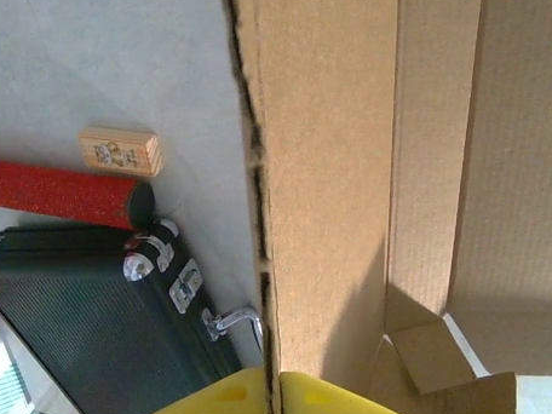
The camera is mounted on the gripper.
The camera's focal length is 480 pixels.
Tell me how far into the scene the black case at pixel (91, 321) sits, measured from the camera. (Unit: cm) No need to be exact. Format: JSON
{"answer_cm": 40}

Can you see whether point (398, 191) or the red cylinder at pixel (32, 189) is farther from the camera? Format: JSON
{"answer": "red cylinder at pixel (32, 189)"}

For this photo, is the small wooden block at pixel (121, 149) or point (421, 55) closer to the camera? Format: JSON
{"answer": "point (421, 55)"}

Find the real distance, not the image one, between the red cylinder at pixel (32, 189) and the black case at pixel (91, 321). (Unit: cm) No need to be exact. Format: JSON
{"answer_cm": 12}

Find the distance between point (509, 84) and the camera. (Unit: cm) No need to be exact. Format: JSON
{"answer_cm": 22}

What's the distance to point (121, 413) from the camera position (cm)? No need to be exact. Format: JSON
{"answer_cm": 49}

